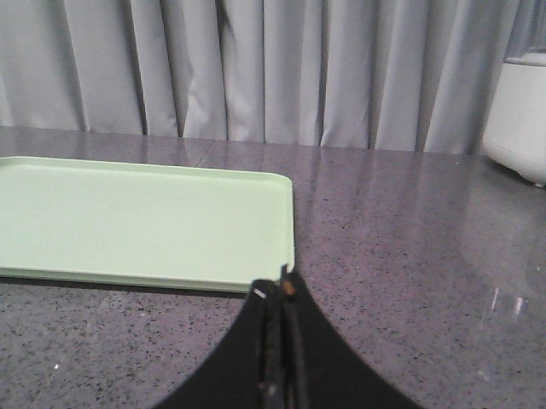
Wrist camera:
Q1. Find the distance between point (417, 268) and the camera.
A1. Approximately 35.2 cm

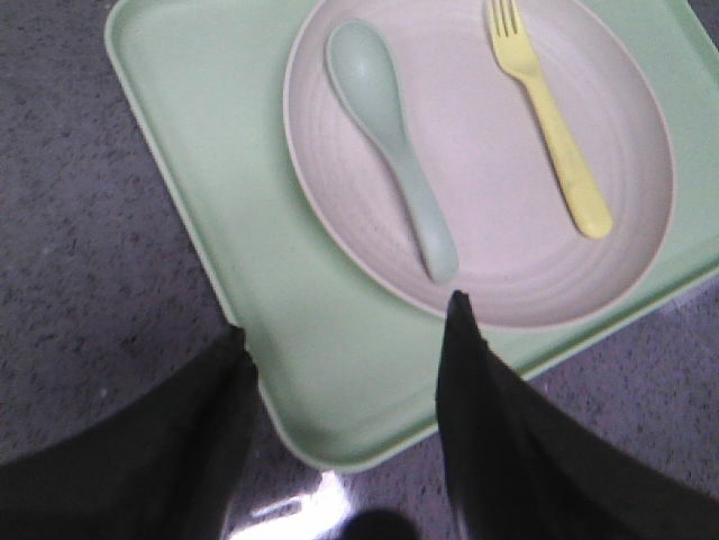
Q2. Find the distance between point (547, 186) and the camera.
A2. Approximately 32.7 cm

